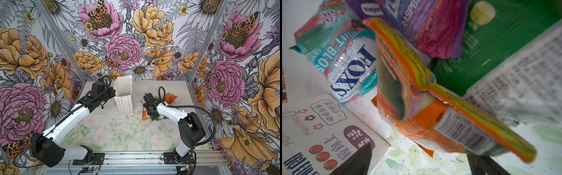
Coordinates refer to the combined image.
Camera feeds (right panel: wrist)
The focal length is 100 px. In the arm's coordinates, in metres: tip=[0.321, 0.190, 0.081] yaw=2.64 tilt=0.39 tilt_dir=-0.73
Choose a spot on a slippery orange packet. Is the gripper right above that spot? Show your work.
Slippery orange packet: at (418, 121)
Where the gripper would land: (435, 109)
Error right in the image: about 0.006 m (measured parallel to the ground, though from here the point appears left of the landing spot)
Error up in the image: about 0.040 m (measured parallel to the ground, though from here the point appears below the landing spot)
Image right, in the arm's axes = (cos(yaw), sin(yaw)) = (cos(2.64), sin(2.64)) = (-0.877, 0.481)
Image up, in the arm's axes = (-sin(yaw), cos(yaw)) = (-0.481, -0.877)
Move = error right * image right + error up * image up = 0.006 * (-0.877, 0.481) + 0.040 * (-0.481, -0.877) = (-0.025, -0.032) m
Target = tip + move = (0.321, 0.190) + (-0.025, -0.032) = (0.296, 0.158) m
Length of the move = sqrt((-0.025)^2 + (-0.032)^2) = 0.041 m
Lined up (within 0.02 m)? 0.041 >= 0.02, so no
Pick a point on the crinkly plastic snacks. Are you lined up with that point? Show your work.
Crinkly plastic snacks: at (353, 60)
Where the gripper would land: (435, 109)
Error right in the image: about -0.096 m
Error up in the image: about 0.071 m
Image right, in the arm's axes = (cos(yaw), sin(yaw)) = (cos(2.64), sin(2.64)) = (-0.877, 0.481)
Image up, in the arm's axes = (-sin(yaw), cos(yaw)) = (-0.481, -0.877)
Move = error right * image right + error up * image up = -0.096 * (-0.877, 0.481) + 0.071 * (-0.481, -0.877) = (0.050, -0.108) m
Target = tip + move = (0.321, 0.190) + (0.050, -0.108) = (0.371, 0.082) m
Length of the move = sqrt(0.050^2 + (-0.108)^2) = 0.119 m
Lined up (within 0.02 m)? 0.119 >= 0.02, so no
